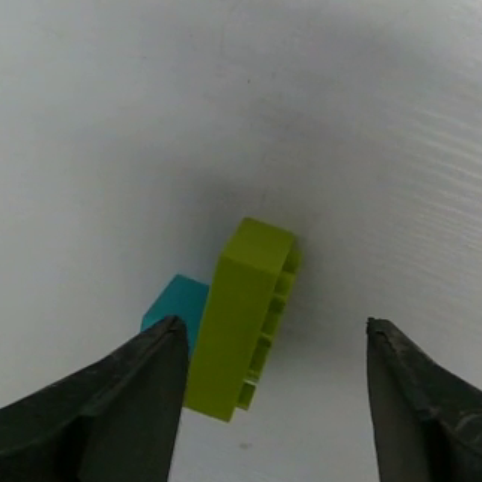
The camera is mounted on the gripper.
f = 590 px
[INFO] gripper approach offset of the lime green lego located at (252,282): 29 millimetres
